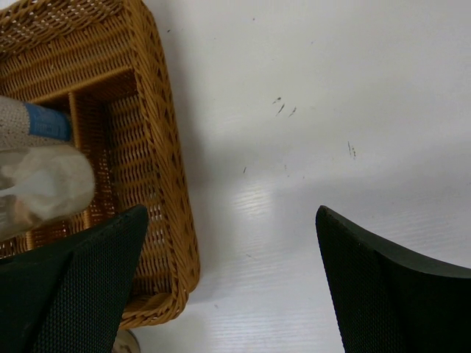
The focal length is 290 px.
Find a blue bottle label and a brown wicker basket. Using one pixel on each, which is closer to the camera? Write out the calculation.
Blue bottle label: at (48, 123), depth: about 31.4 cm
Brown wicker basket: at (85, 58), depth: about 38.5 cm
Comparison: 31.4 < 38.5
Answer: blue bottle label
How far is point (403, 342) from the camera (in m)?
0.071
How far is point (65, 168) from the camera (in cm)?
22.6
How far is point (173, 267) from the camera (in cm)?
28.2
